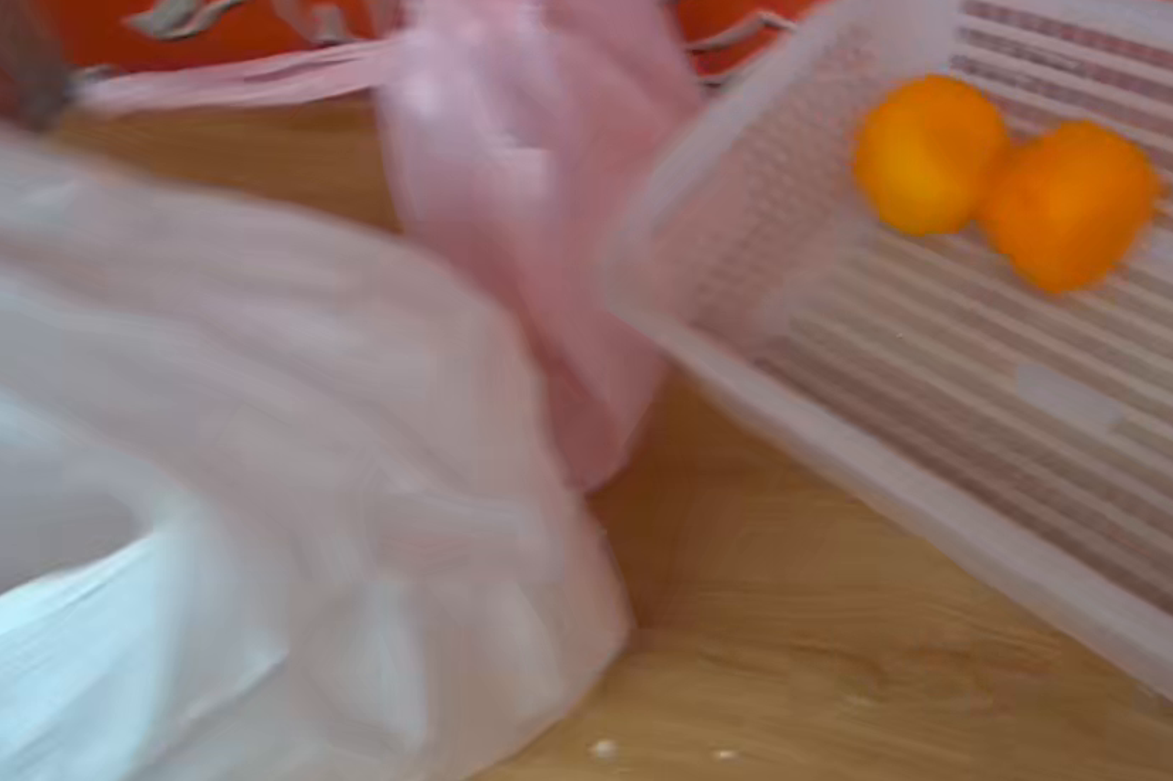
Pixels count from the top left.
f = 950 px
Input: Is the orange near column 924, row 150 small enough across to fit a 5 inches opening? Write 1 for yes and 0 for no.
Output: 1
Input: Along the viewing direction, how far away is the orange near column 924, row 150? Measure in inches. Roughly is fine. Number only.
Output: 18
